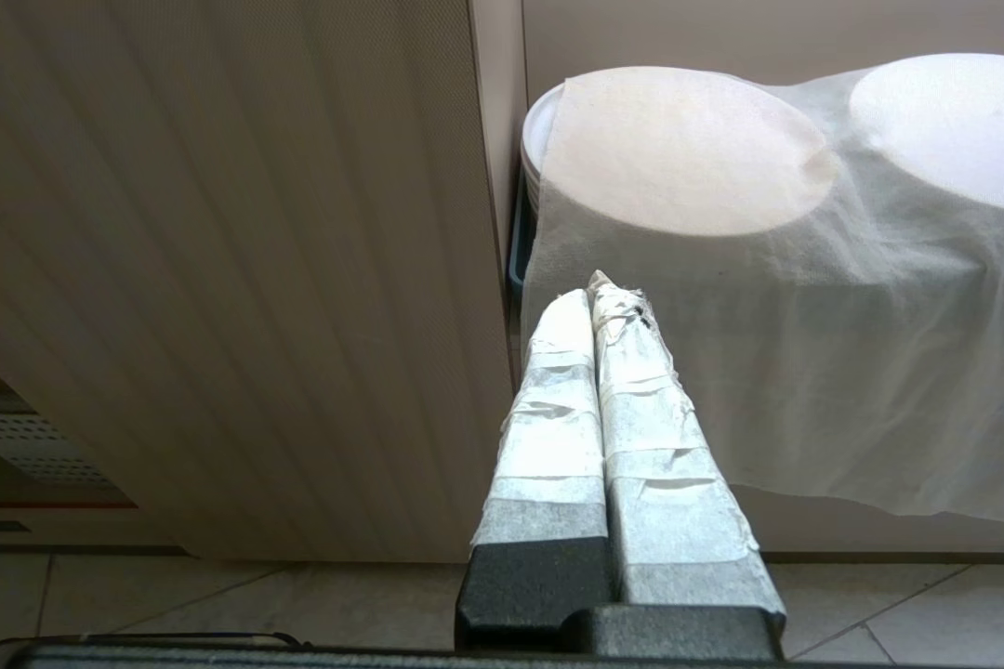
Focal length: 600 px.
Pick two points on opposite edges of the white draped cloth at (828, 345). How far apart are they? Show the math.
Real span ≈ 38.8 cm
Opposite edges: (828, 77), (828, 497)
Apparent span = 497 - 77 = 420 px
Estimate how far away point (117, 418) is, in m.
0.506
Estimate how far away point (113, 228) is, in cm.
36.2
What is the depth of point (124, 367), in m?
0.458
